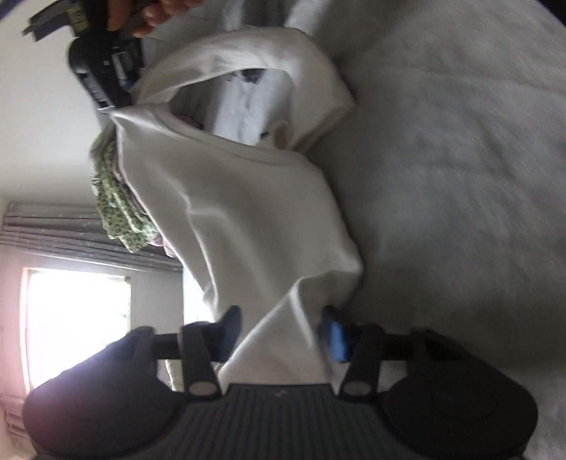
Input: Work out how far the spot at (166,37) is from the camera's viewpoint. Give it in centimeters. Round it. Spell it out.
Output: sixty-six centimetres
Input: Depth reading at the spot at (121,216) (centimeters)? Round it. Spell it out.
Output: one hundred thirteen centimetres
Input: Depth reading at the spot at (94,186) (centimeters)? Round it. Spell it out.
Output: one hundred nine centimetres
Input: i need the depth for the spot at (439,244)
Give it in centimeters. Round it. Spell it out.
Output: eleven centimetres
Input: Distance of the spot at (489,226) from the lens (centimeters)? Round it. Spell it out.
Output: nine centimetres
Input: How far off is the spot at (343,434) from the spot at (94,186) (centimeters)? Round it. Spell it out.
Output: one hundred forty-seven centimetres
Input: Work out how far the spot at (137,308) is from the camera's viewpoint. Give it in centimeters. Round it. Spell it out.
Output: two hundred twenty-two centimetres
